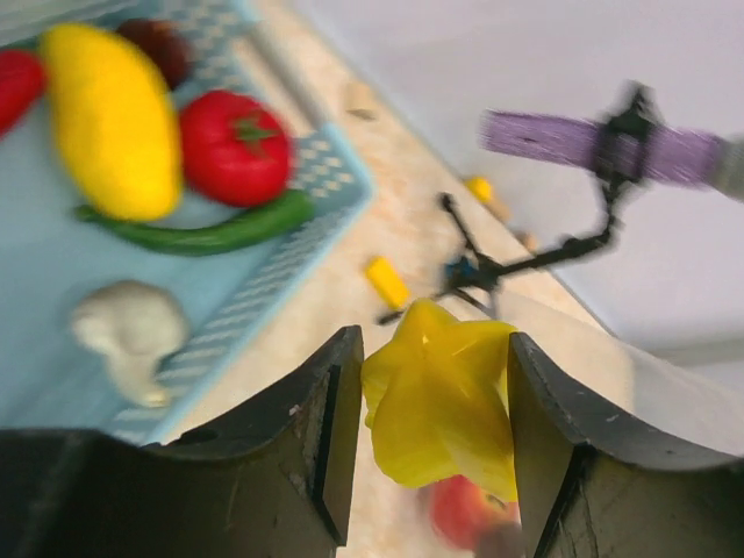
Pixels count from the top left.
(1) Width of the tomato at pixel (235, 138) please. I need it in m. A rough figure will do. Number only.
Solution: 0.07
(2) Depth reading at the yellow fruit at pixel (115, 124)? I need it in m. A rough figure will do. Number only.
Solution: 0.28
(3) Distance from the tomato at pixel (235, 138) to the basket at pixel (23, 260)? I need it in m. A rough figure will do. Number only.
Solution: 0.14
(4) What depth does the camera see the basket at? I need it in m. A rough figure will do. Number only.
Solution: 0.28
